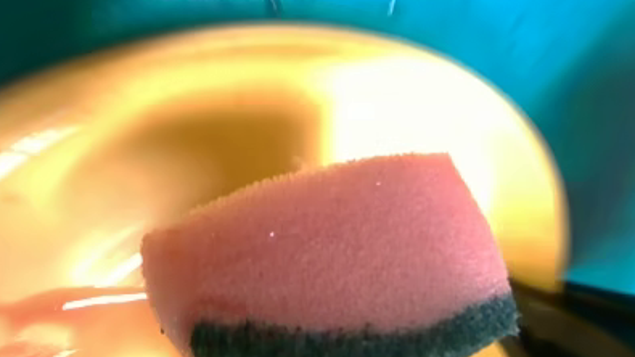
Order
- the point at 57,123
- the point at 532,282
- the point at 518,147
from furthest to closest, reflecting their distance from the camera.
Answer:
the point at 532,282 > the point at 518,147 > the point at 57,123

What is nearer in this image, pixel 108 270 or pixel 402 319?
pixel 402 319

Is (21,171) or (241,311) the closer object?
(241,311)

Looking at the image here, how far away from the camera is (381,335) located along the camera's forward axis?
0.067 m

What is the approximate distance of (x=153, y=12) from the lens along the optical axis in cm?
10.1

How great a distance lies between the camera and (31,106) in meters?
0.095

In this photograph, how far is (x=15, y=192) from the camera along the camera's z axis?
0.331ft

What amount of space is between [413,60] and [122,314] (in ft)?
0.301

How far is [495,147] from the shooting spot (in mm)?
148

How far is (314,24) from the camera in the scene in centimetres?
11.3

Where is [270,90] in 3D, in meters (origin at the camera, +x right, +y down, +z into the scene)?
(-0.010, -0.019, 0.113)

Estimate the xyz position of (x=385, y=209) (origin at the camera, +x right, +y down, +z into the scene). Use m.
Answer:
(0.009, 0.004, 0.074)

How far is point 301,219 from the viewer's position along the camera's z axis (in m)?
0.071

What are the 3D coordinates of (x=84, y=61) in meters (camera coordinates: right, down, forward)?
(-0.045, -0.023, 0.100)

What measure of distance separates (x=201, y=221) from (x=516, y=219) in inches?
4.79

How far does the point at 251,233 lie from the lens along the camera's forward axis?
0.070 m

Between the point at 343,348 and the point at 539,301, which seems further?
the point at 539,301

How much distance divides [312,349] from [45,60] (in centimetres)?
7.5

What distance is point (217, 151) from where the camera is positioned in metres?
0.114

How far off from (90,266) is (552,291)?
136mm

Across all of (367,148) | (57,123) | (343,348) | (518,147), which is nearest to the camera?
(343,348)

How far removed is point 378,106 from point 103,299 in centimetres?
7.9
